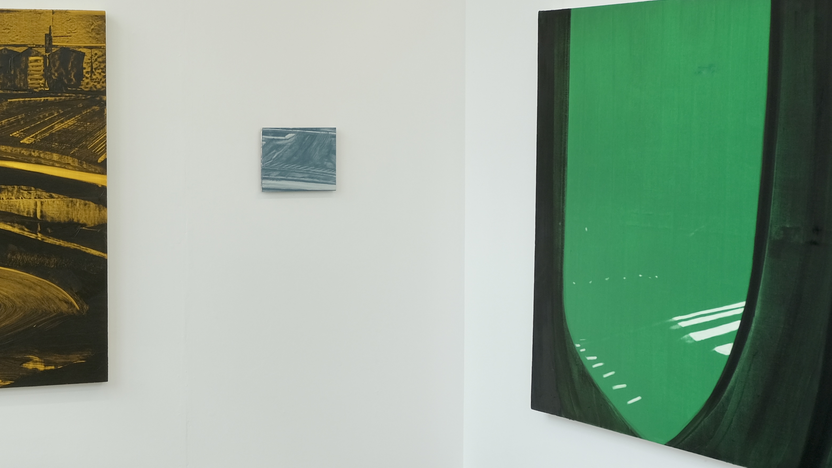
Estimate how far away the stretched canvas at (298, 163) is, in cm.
710.5
